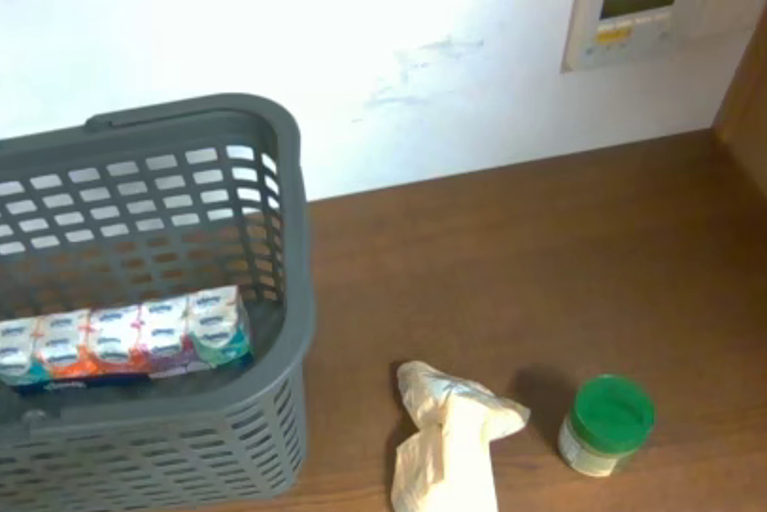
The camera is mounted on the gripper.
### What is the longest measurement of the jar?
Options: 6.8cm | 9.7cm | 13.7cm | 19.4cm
9.7cm

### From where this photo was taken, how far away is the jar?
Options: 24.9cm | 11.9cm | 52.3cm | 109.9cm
52.3cm

